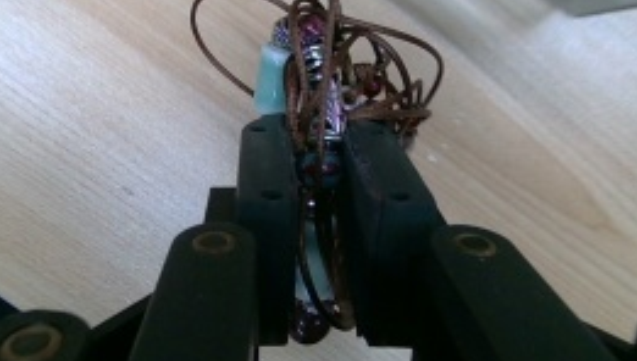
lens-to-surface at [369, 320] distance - 0.083 m
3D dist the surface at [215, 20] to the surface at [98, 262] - 0.085 m
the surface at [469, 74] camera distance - 0.162 m
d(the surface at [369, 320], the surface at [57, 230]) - 0.121 m
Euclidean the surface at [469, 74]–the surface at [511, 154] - 0.028 m
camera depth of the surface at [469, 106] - 0.163 m
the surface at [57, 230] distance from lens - 0.163 m
